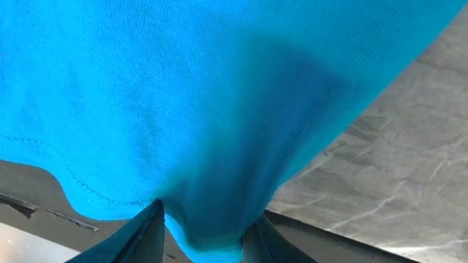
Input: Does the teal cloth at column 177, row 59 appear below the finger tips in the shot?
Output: No
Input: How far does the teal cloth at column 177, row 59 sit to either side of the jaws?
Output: Left: 4 mm
